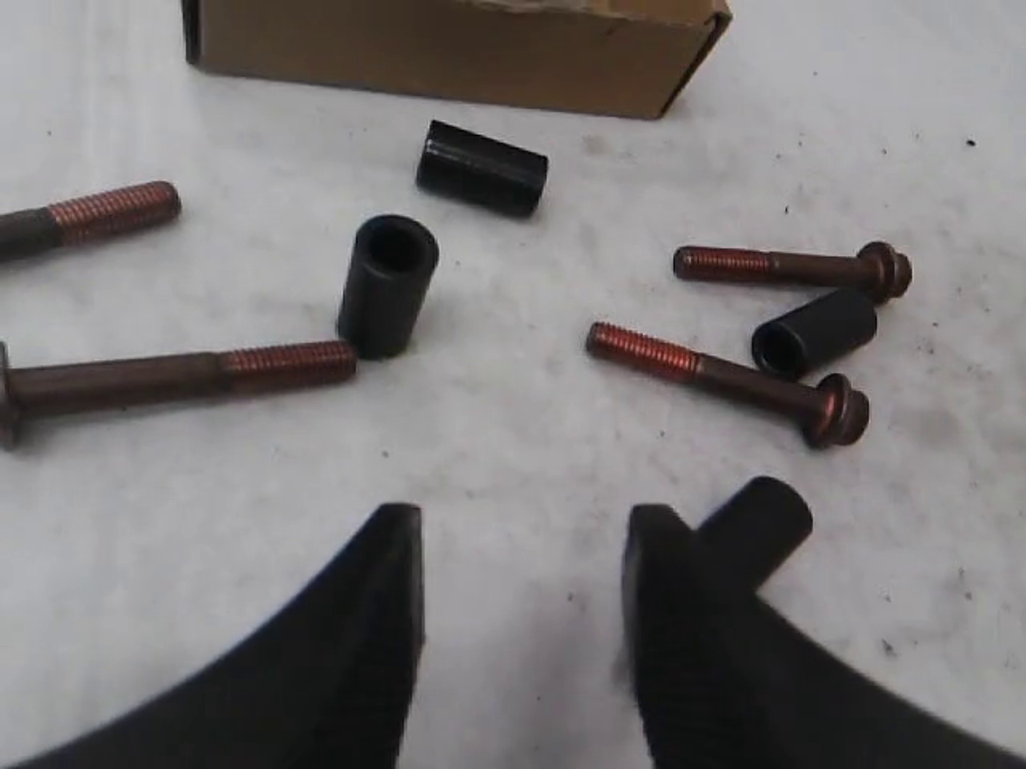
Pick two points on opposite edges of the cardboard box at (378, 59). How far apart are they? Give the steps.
True size ≈ 15.1 cm
Edge pixels: (189, 59), (702, 59)
Apparent size = 702 - 189 = 513 px
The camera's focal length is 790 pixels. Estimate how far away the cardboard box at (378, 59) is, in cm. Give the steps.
Depth = focal length * true size / apparent size = 790 * 15.1 / 513 = 23.3 cm
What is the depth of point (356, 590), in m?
0.089
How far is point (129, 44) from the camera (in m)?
0.213
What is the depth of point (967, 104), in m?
0.340
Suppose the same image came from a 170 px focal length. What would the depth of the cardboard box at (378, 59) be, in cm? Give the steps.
Depth = focal length * true size / apparent size = 170 * 15.1 / 513 = 5.0 cm
